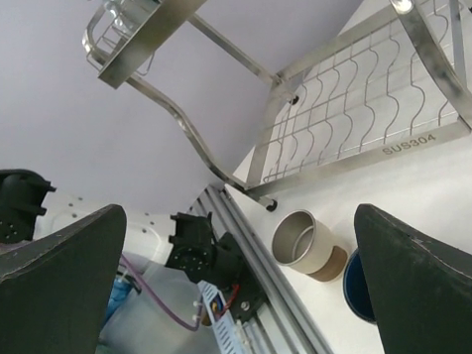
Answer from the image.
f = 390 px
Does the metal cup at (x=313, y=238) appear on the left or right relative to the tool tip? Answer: Right
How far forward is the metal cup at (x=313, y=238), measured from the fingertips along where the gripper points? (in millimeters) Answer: Approximately 149 mm
